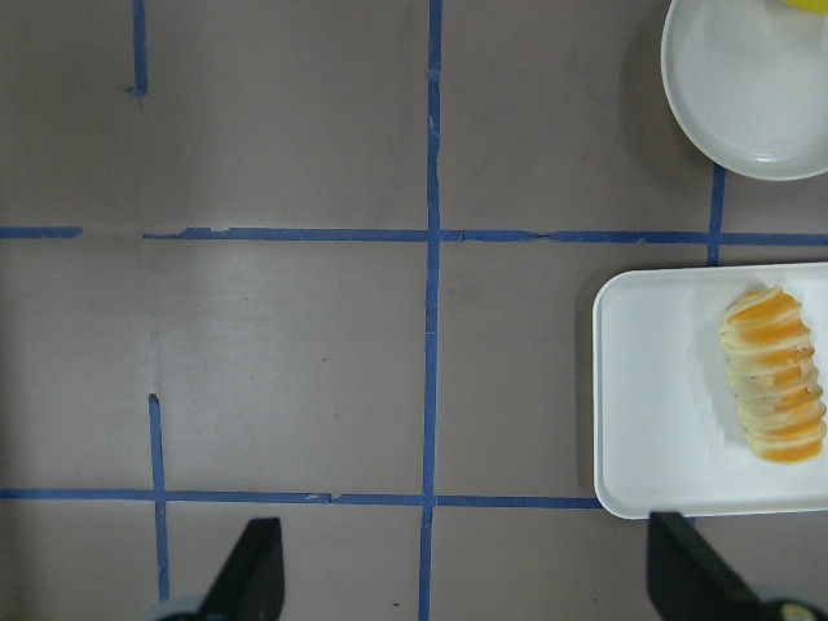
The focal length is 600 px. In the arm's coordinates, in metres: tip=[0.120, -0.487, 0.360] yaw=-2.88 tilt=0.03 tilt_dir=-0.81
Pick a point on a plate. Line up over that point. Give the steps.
Plate: at (670, 449)
Where the gripper would land: (438, 342)
Offset right in the image ≈ 0.204 m
Offset up in the image ≈ -0.100 m
Image right, in the arm's axes = (cos(yaw), sin(yaw)) = (cos(-2.88), sin(-2.88)) = (-0.966, -0.259)
Image up, in the arm's axes = (-sin(yaw), cos(yaw)) = (0.259, -0.966)
Move = offset right · image right + offset up · image up = 0.204 · (-0.966, -0.259) + (-0.100) · (0.259, -0.966) = (-0.223, 0.044) m
New position = tip + move = (0.120, -0.487) + (-0.223, 0.044) = (-0.103, -0.443) m
Distance to move = √((-0.223)² + 0.044²) = 0.227 m
Lined up to begin with (within 0.02 m)? 0.227 ≥ 0.02, so no
